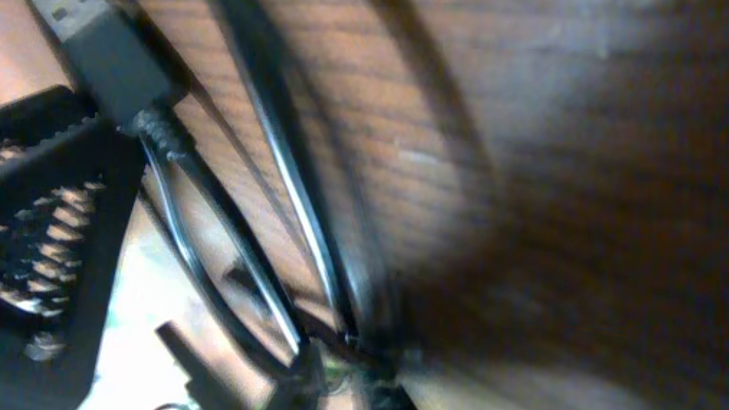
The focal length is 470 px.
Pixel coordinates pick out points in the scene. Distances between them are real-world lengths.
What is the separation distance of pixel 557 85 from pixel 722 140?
1.2cm

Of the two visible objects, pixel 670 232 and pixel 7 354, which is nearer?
pixel 670 232

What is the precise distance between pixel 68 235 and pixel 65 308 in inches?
0.75

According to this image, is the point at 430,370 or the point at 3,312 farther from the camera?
the point at 3,312

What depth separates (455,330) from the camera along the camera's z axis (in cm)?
7.0

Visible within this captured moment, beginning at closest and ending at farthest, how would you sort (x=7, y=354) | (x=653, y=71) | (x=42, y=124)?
1. (x=653, y=71)
2. (x=7, y=354)
3. (x=42, y=124)

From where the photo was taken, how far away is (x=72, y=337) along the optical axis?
4.63 inches

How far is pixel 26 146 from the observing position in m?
0.16

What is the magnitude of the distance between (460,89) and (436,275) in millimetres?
29

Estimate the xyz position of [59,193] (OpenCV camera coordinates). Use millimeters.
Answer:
(-78, -3, 116)

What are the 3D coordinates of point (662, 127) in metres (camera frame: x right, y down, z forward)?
(0.022, -0.006, 0.035)

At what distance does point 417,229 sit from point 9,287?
0.335 feet

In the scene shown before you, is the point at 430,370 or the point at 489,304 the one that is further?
the point at 430,370

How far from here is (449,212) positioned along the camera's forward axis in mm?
57

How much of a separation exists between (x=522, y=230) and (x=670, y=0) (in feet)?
0.08

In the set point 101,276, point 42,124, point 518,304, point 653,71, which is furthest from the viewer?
point 42,124

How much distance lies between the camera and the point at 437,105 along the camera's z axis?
0.161 ft

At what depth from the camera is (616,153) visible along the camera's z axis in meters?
0.04

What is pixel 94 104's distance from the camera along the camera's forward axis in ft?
0.55

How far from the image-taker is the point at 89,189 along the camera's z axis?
0.401 feet

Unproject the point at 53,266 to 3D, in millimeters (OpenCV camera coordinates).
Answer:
(-79, 16, 114)

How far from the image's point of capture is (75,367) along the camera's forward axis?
0.12m

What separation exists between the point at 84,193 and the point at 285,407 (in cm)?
9.0
